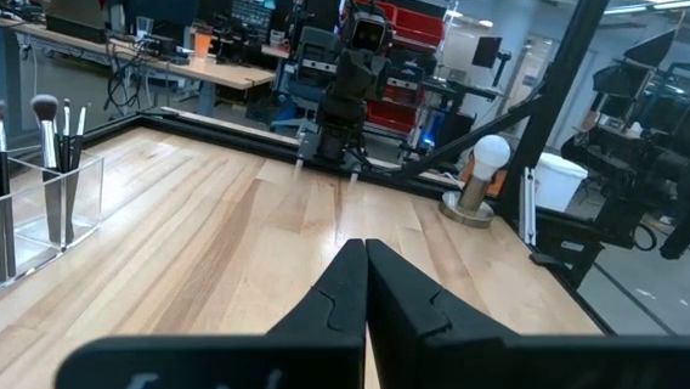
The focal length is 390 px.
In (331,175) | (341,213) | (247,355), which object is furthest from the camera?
(331,175)

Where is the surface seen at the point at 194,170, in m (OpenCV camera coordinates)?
(-0.235, -0.037, 0.606)

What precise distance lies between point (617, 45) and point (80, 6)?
5.08m

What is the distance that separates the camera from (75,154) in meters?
0.37

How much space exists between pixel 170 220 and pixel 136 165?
0.541 feet

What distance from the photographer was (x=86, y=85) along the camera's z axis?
325.9cm

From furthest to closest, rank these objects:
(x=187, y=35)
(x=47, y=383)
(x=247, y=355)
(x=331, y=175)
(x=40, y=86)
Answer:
(x=40, y=86), (x=187, y=35), (x=331, y=175), (x=47, y=383), (x=247, y=355)

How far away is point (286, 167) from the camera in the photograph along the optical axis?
72.8cm

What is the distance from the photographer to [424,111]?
4.18 meters

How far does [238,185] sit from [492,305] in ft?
1.27

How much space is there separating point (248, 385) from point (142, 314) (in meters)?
0.33

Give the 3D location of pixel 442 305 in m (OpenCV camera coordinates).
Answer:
(0.017, 0.019, 0.069)

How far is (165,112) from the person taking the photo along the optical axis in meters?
0.79

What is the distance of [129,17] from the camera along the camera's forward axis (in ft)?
8.12

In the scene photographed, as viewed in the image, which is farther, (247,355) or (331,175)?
(331,175)

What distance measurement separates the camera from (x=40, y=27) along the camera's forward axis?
1812 millimetres

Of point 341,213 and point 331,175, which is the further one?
point 331,175

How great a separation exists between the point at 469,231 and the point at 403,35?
13.318ft

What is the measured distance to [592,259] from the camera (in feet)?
2.67

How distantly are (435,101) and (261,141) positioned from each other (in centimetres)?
362.9

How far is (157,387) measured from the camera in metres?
0.04

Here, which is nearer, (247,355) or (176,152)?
(247,355)

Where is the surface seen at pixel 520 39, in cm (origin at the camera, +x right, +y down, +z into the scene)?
(197.2, -174.4, 446.2)
